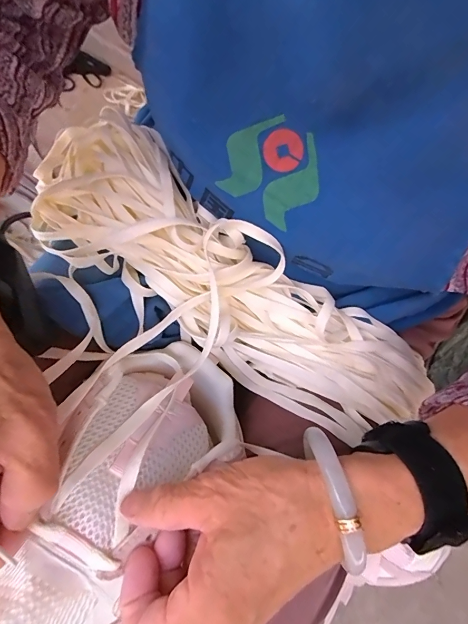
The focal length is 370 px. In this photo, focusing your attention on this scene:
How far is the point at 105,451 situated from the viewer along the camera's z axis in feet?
0.690

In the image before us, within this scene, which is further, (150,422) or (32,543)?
(150,422)

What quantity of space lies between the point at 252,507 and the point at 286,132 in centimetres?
20.7

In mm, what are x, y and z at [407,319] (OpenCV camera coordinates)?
(149, 7, 317)

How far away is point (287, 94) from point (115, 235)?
146mm

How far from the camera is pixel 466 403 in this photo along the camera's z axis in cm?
20.2

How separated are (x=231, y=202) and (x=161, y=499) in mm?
191

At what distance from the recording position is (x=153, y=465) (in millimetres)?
221

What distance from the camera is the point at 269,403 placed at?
305 mm

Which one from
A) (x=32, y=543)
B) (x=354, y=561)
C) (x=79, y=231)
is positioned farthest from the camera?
(x=79, y=231)

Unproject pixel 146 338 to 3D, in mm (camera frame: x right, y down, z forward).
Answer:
(-60, 18, 250)

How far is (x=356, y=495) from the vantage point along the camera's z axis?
0.160 m

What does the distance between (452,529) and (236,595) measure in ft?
0.313

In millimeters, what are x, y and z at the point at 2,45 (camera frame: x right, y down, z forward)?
(-127, -147, 203)

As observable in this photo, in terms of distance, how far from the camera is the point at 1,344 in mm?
167

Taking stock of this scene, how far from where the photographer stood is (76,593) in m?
0.177

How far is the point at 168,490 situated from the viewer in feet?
0.613

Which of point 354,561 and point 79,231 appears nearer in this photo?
point 354,561

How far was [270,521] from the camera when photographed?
16.1 cm

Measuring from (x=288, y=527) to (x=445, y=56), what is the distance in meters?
0.210

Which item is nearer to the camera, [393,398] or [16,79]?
[16,79]

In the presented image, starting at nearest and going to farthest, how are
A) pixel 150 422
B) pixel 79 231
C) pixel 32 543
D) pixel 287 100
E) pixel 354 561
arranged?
1. pixel 354 561
2. pixel 32 543
3. pixel 287 100
4. pixel 150 422
5. pixel 79 231

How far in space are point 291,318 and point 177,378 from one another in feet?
0.328
